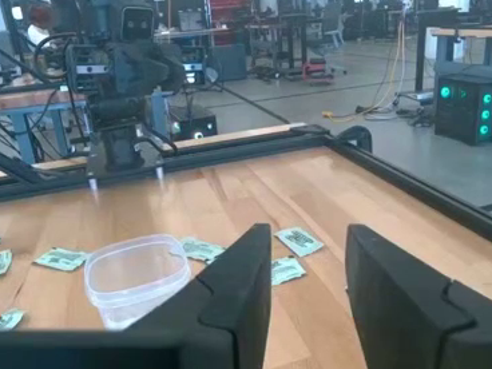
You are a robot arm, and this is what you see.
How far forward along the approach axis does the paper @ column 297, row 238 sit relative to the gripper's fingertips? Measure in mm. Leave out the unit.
346
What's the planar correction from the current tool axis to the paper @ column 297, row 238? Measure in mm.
right 22; down 179
